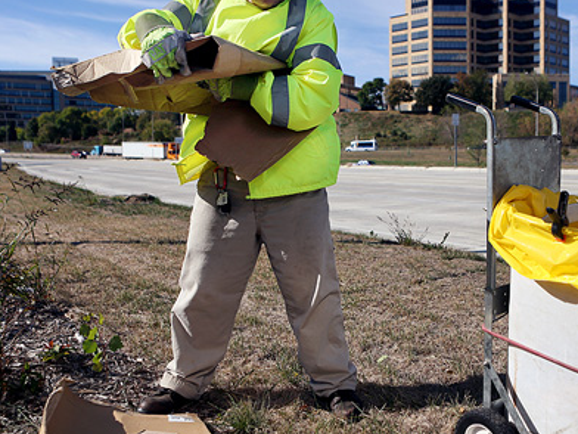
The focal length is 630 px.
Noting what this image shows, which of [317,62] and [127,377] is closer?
[317,62]

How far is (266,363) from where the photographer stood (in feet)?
11.6

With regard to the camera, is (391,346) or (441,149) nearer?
(391,346)

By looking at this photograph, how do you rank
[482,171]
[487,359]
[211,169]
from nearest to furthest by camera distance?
1. [487,359]
2. [211,169]
3. [482,171]

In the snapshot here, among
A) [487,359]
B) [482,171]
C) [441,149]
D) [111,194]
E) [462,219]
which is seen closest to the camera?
[487,359]

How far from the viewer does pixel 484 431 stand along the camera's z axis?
2305 millimetres

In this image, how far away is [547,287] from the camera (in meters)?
2.01

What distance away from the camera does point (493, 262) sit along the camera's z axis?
2.39m

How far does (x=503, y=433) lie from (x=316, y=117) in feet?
4.50

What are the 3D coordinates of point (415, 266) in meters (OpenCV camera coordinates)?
(1.22, 0.48, 6.02)

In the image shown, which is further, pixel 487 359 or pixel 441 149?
pixel 441 149

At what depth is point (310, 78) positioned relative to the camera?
246 cm

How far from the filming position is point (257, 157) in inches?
103

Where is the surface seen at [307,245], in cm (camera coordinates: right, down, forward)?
(8, 12, 274)

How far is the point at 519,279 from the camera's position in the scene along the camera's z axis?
214 cm

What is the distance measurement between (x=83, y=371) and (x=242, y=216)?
4.19 feet

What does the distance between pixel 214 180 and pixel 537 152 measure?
1387mm

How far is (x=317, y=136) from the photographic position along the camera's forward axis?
271 cm

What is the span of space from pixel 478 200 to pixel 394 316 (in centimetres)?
967

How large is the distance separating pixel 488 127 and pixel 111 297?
358 centimetres

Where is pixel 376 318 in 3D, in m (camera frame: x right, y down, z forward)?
(0.61, 0.70, 4.38)

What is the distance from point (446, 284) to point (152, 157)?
200ft

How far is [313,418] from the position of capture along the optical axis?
282cm
